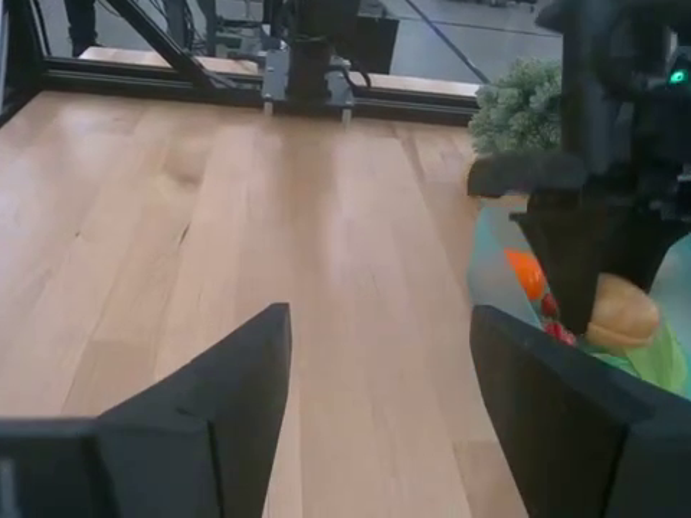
[request] camera distance: the surface at 422,288 less than the surface at 467,55? Reply YES or NO.
[reply] YES
[request] In this picture, how far from the camera is the surface at 493,488? (in centimetres) A rough figure will do. Don't use digits.
[reply] Twenty-eight centimetres
[request] Need depth of the surface at 462,370 from the camera. (in centimetres) A rough figure will do. Don't use digits.
[reply] Thirty-four centimetres
[request] Judging from the image, how far is the surface at 35,140 from the surface at 462,370? (in centimetres) A rough figure will do. Don't use digits.
[reply] Fifty centimetres
[request] How far does the surface at 493,488 sit from the surface at 422,288? (in centimetres) A rough figure will do. Don't use digits.
[reply] Seventeen centimetres
[request] Who is nearer to the camera, the surface at 304,160 or the surface at 101,341?
[reply] The surface at 101,341
[request] What's the length of the vector from the surface at 467,55 to the surface at 101,341? (in centimetres) A rough figure will do. Don't use digits.
[reply] Four hundred thirty-four centimetres
